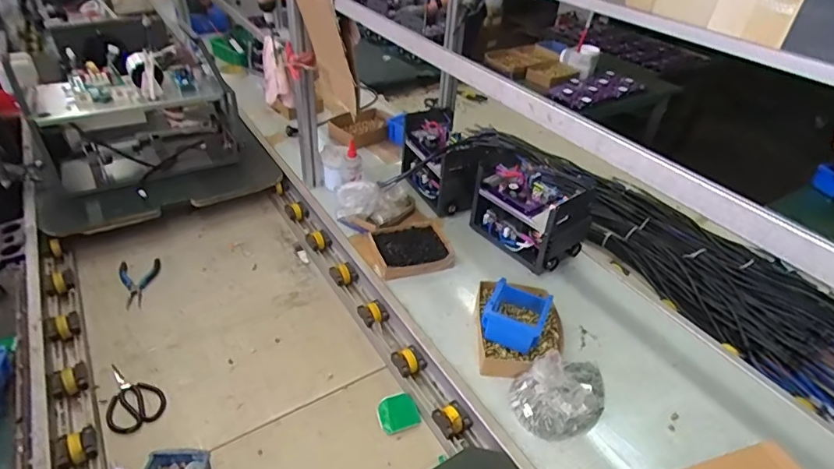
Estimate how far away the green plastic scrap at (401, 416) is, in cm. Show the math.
Opposite edges: (378, 420), (417, 406)
Real size ≈ 7.7 cm
Apparent size = √((417 - 378)² + (420 - 406)²) = 41 px
Focal length ≈ 490 px
Distance = focal length × real size / apparent size = 490 × 7.7 / 41 = 92.0 cm
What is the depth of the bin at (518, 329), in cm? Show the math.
Opposite edges: (525, 290), (503, 347)
Real size ≈ 11.7 cm
Apparent size = √((525 - 503)² + (347 - 290)²) = 61 px
Distance = focal length × real size / apparent size = 490 × 11.7 / 61 = 94.0 cm
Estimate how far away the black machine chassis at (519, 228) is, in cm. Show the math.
Opposite edges: (472, 203), (586, 236)
Real size ≈ 28.5 cm
Apparent size = √((586 - 472)² + (236 - 203)²) = 119 px
Distance = focal length × real size / apparent size = 490 × 28.5 / 119 = 117.4 cm
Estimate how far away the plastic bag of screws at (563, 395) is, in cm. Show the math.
Opposite edges: (509, 395), (604, 395)
Real size ≈ 16.2 cm
Apparent size = 604 - 509 = 95 px
Distance = focal length × real size / apparent size = 490 × 16.2 / 95 = 83.6 cm
